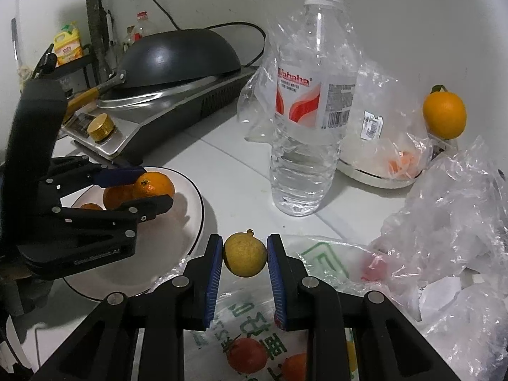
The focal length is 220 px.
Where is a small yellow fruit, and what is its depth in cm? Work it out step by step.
Pixel: (245, 257)
Opposite edges: (238, 232), (251, 277)
Span in the image = √((251 - 238)² + (277 - 232)²) = 47 px
True span ≈ 2.6 cm
Distance = focal length × true span / span in the image = 220 × 2.6 / 47 = 12.2 cm
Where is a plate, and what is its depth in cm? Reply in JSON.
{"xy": [197, 206], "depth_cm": 21.4}
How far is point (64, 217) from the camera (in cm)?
10.8
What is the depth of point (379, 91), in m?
0.214
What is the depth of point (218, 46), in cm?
39.0
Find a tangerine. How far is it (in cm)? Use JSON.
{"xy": [152, 184], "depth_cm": 19.9}
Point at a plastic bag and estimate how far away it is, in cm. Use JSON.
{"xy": [247, 341], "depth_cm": 12.6}
